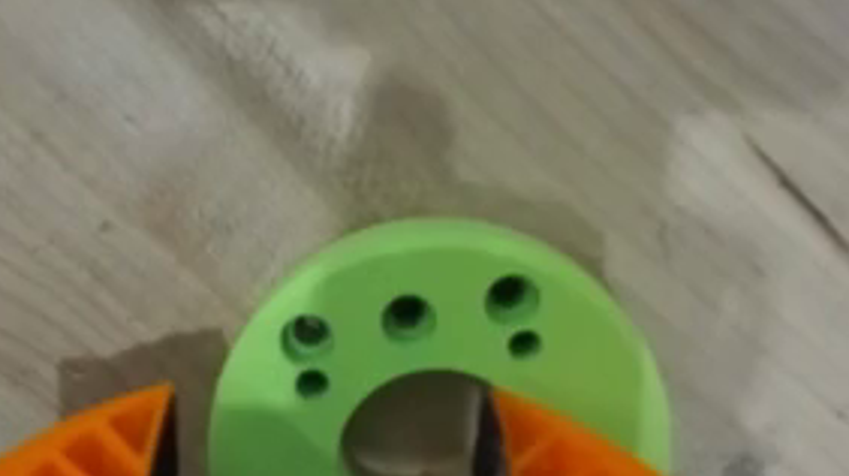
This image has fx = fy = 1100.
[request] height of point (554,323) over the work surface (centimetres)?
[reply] Its height is 2.0 centimetres.
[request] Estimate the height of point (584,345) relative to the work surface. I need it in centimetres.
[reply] It's 2.0 centimetres up.
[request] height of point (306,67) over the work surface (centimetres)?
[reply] Its height is 0.0 centimetres.
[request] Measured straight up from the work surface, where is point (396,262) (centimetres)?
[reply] It's 2.0 centimetres up.
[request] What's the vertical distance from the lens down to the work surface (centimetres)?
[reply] It's 21.5 centimetres up.
